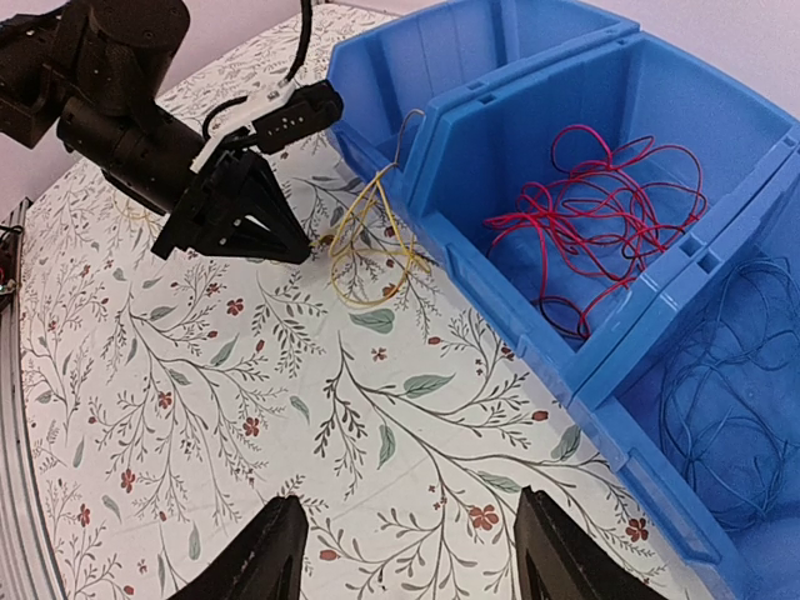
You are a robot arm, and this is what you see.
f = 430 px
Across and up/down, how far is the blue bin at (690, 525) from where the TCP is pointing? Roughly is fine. right 131 mm, down 69 mm
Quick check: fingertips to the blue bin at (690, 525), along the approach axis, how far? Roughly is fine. 24 mm
